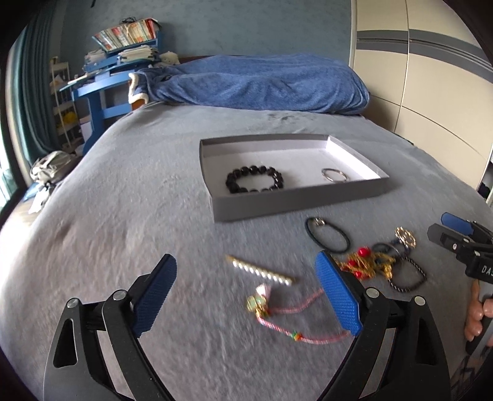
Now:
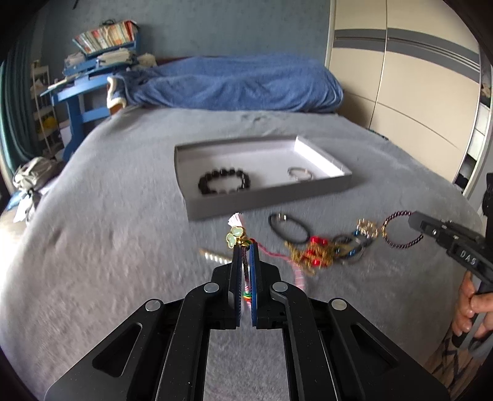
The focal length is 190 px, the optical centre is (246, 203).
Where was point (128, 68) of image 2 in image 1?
[150, 65]
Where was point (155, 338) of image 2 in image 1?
on the gripper
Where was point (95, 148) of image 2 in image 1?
[114, 142]
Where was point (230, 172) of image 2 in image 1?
[260, 170]
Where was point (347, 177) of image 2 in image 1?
[383, 180]
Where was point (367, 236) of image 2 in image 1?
[406, 246]
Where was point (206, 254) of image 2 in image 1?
[235, 261]
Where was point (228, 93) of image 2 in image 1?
[254, 91]
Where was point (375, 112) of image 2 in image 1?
[400, 116]
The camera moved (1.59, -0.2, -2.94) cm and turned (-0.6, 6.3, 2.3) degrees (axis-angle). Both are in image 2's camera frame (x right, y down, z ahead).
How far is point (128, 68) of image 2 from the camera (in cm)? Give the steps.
Match in image 1: (150, 65)
Lens distortion: too large to triangulate
Depth ≈ 85.8 cm
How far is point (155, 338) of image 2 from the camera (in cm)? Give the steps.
Match in image 1: it moves with the camera, so can't triangulate
Depth ≈ 5.0 cm
